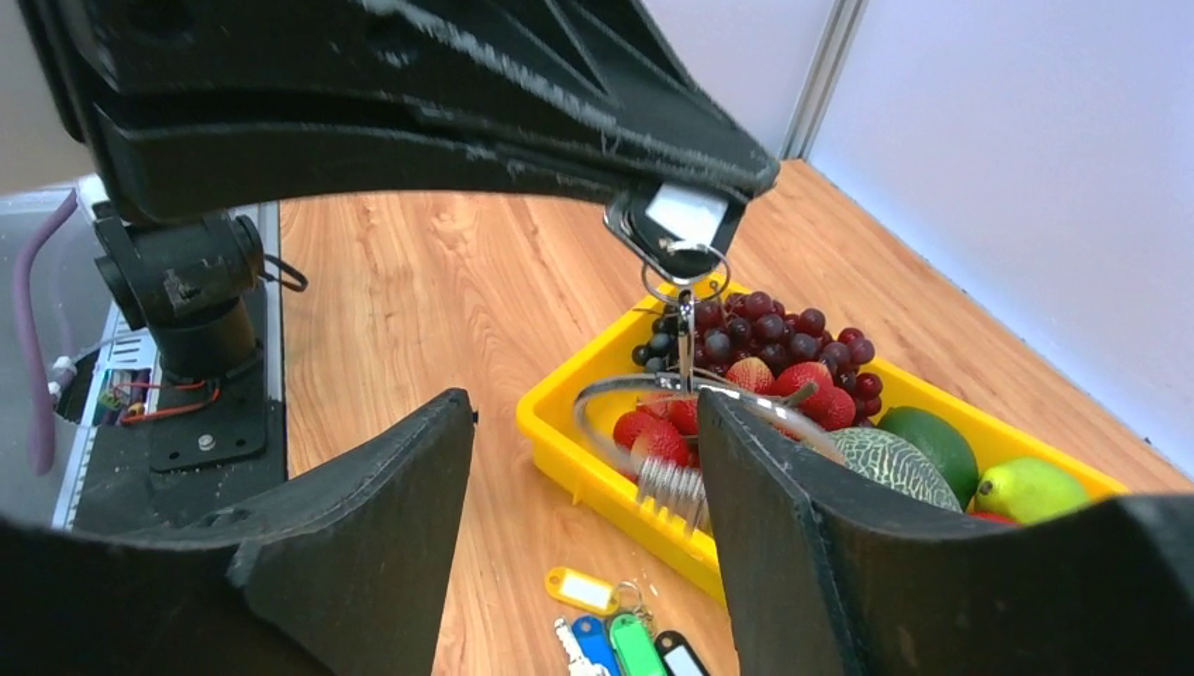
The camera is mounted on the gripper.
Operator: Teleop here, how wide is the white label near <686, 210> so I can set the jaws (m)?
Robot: 0.014 m.
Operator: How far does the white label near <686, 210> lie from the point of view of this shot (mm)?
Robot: 123 mm.
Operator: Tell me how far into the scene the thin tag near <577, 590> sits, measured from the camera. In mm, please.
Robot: 378 mm.
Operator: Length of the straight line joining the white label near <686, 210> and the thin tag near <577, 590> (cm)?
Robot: 31.7 cm.
